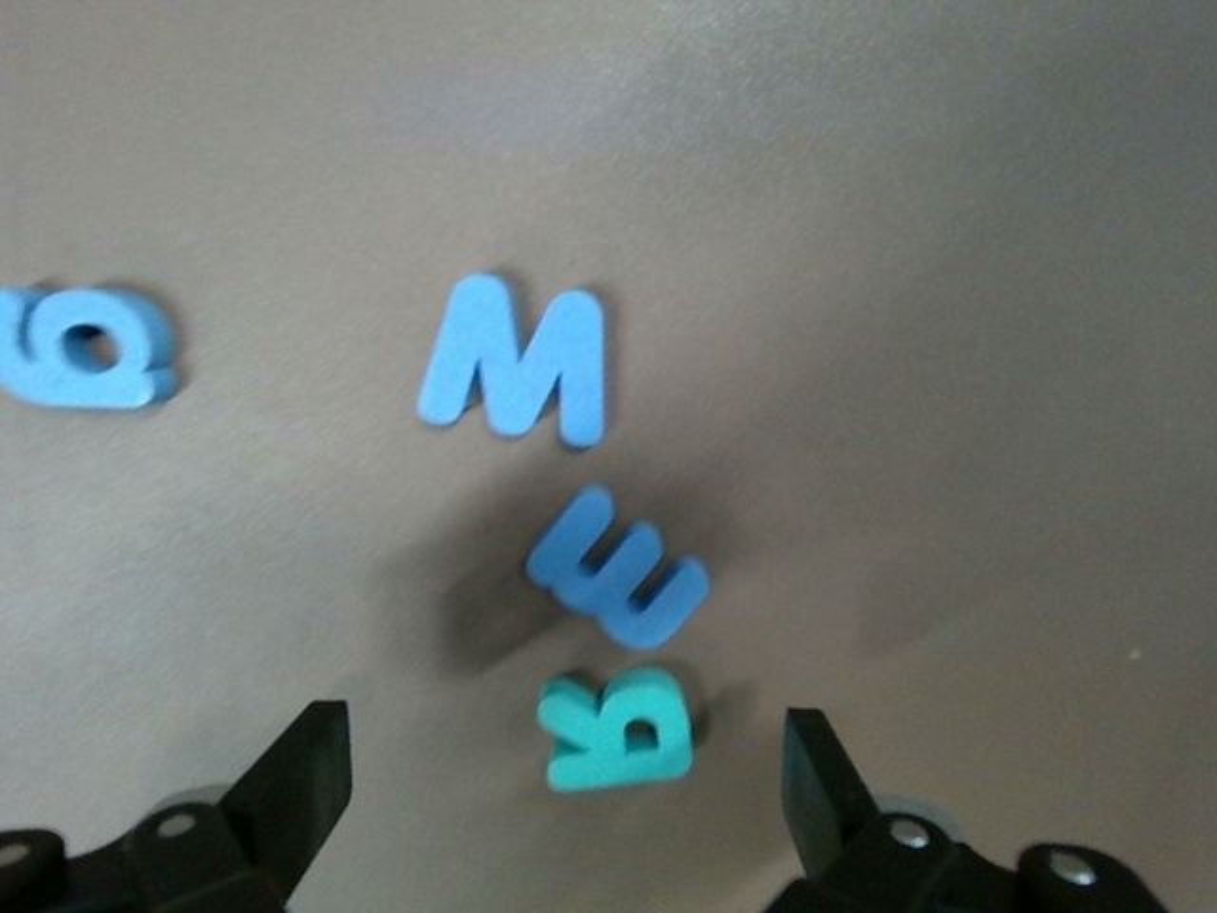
1. If a horizontal line sweeps down the photo from its top edge, which would it touch first, the blue g-shaped letter at x=80, y=349 or the teal letter at x=615, y=731?
the blue g-shaped letter
2. Suppose the image is rotated 180 degrees. Which of the blue g-shaped letter at x=80, y=349 or the teal letter at x=615, y=731 would end up nearer the bottom edge?
the blue g-shaped letter
3. If I'm facing the camera, should I look to my left or right of the teal letter at x=615, y=731 to find the blue g-shaped letter at x=80, y=349?
right
